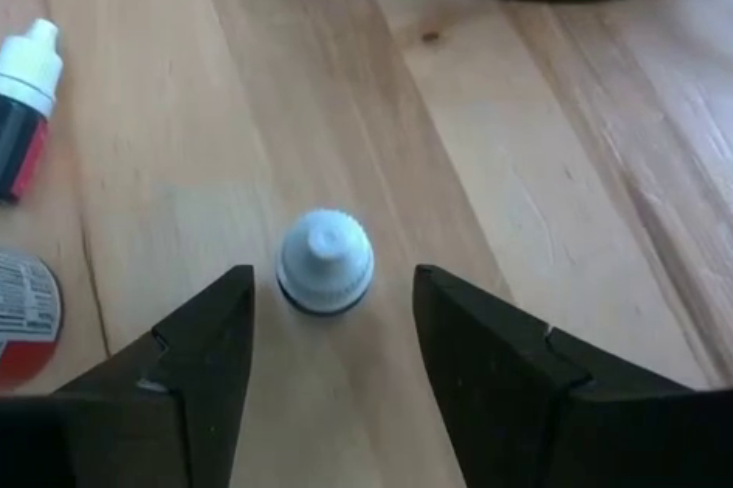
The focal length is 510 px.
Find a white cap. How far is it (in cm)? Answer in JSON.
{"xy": [324, 256], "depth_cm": 8.3}
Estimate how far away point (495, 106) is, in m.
0.131
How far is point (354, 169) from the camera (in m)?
0.128
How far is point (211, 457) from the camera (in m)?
0.068
